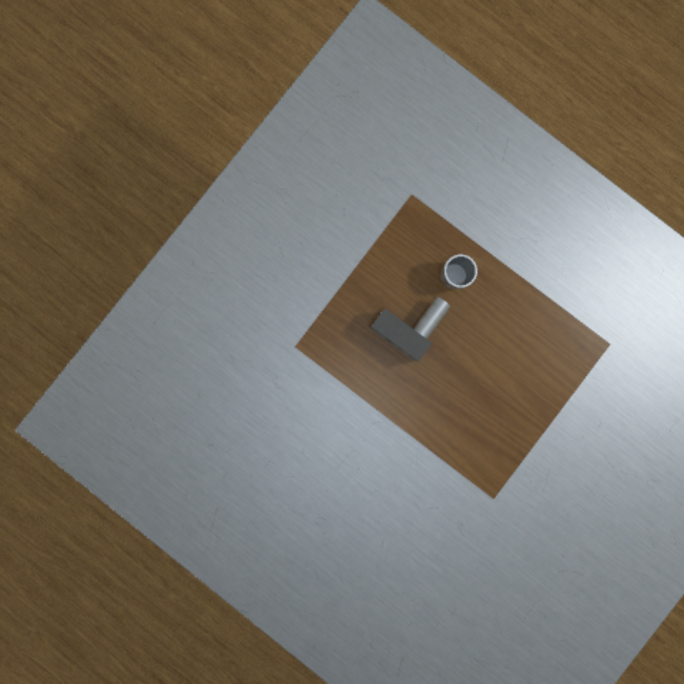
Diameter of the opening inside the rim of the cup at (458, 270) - 45mm
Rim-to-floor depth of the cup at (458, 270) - 58mm
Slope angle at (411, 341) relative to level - 0 deg
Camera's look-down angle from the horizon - 88 deg
